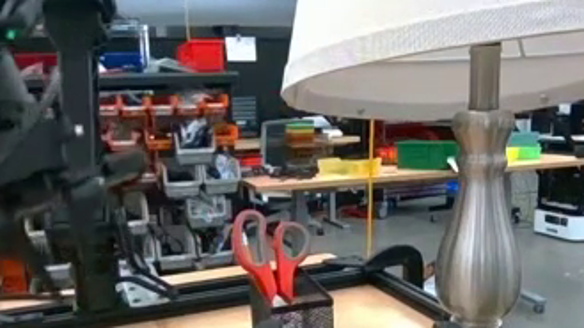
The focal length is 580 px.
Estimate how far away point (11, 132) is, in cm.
44.6
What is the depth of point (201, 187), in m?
2.282
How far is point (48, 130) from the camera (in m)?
0.445
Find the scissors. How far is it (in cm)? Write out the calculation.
Pixel: (272, 279)
Edge pixels: (232, 247), (297, 266)
Span in the image = sqrt((297 - 232)**2 + (266 - 247)**2) = 68 px
Actual span ~ 6.2 cm
Depth = focal length * actual span / span in the image = 580 * 6.2 / 68 = 52.9 cm
